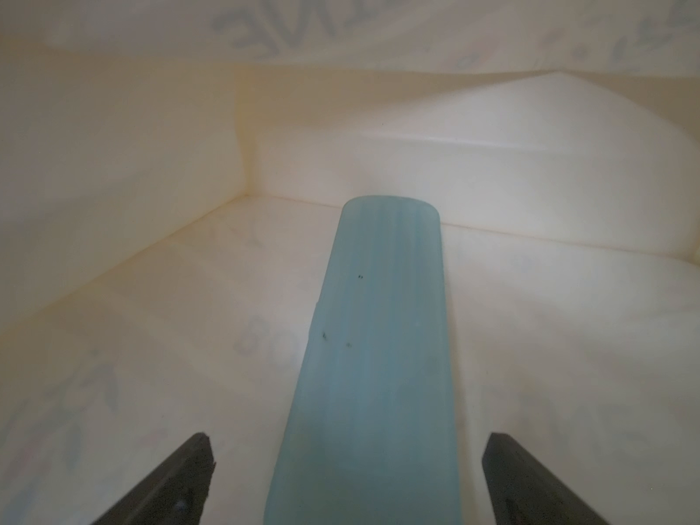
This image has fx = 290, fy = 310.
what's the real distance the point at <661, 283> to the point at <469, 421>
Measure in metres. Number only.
0.171

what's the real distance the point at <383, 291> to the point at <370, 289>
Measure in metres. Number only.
0.009

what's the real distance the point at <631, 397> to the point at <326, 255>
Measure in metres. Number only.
0.206

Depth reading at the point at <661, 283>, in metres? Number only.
0.206

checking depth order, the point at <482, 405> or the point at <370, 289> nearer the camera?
point at <482, 405>

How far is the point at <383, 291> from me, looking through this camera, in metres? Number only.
0.203

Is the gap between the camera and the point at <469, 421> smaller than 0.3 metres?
yes

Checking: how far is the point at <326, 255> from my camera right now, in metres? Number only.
0.227

